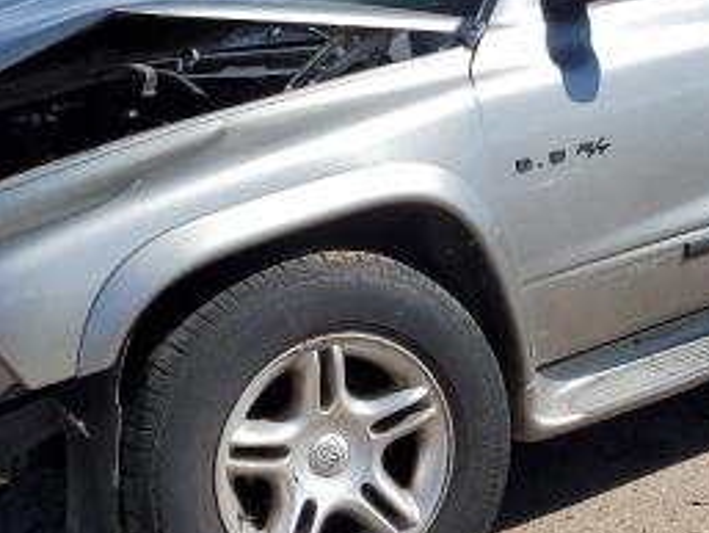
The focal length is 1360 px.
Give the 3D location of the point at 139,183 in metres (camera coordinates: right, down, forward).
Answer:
(-0.44, -0.17, 2.87)

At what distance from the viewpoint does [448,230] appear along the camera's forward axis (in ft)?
10.5

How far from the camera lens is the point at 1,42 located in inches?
124

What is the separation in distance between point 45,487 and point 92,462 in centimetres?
133

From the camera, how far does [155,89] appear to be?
3.81 metres

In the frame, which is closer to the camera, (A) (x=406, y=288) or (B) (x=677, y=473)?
(A) (x=406, y=288)

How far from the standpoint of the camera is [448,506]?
3.15 meters

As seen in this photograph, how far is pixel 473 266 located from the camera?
3.24 m

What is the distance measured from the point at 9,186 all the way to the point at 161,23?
22.1 inches

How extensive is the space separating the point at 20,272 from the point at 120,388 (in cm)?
33

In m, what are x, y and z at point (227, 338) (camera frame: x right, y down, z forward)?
(-0.26, 0.15, 2.86)

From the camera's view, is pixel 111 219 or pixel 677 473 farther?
pixel 677 473

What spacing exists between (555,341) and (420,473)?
1.60 feet

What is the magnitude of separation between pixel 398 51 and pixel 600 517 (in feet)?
4.49

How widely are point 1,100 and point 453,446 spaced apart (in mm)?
1444

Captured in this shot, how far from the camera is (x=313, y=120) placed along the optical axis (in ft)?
9.88

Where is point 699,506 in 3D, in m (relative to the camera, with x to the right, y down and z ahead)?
(0.93, 0.65, 3.63)

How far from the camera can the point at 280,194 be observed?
292cm

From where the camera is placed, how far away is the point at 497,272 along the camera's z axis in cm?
318

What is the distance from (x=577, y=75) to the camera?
3.25 meters
